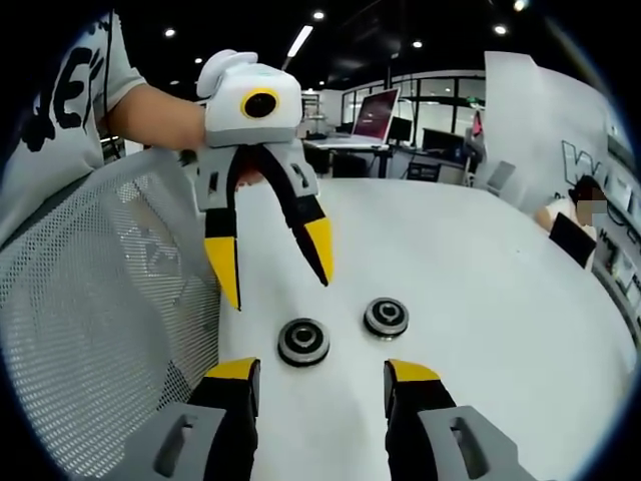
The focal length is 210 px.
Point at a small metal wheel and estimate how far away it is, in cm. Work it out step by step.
Pixel: (303, 338)
Endpoints: (278, 342), (329, 342)
Size in pixels = 329 - 278 = 51 px
True size: about 4.1 cm
Distance from the camera = focal length * true size / size in pixels = 210 * 4.1 / 51 = 16.9 cm
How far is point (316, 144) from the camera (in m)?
0.662
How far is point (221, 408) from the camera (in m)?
0.056
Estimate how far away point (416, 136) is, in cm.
324.0
